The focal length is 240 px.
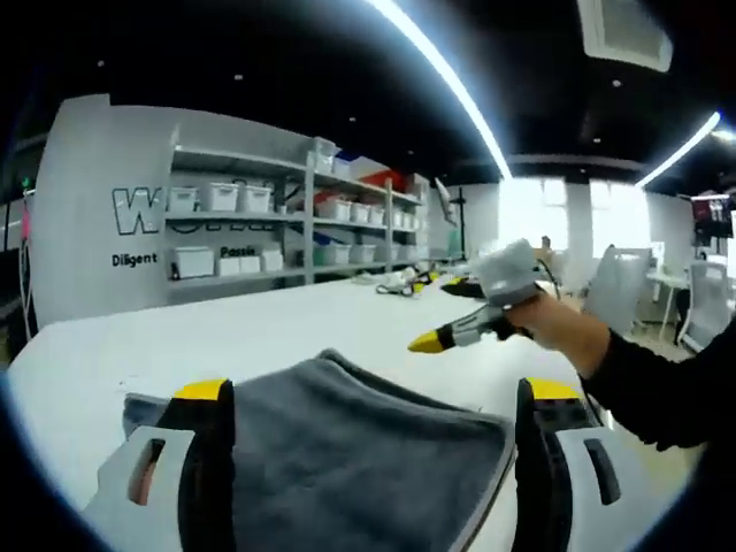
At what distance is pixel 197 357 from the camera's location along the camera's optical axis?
1.210 feet

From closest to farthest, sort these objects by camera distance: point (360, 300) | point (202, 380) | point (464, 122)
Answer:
point (202, 380) < point (360, 300) < point (464, 122)

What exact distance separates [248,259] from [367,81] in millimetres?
2341

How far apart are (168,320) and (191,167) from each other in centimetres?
204.2

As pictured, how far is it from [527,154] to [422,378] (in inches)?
201.13

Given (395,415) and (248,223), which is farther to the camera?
(248,223)

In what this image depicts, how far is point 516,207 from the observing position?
475.0 cm

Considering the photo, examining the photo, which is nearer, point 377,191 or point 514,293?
point 514,293

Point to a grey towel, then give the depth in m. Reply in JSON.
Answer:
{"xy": [345, 449], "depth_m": 0.197}

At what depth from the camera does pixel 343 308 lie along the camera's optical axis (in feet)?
2.609

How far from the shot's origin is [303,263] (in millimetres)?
3147

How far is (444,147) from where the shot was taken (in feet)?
12.735

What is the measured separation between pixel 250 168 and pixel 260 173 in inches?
8.37

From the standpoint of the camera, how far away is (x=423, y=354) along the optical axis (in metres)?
0.443

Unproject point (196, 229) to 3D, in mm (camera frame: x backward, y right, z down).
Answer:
(-2022, -1826, -462)

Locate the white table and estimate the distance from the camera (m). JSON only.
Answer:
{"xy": [254, 334], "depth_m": 0.528}

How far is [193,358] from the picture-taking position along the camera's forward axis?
1.184 ft

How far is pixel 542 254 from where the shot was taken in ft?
10.202

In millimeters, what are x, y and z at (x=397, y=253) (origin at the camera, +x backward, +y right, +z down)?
(-4177, 437, -351)
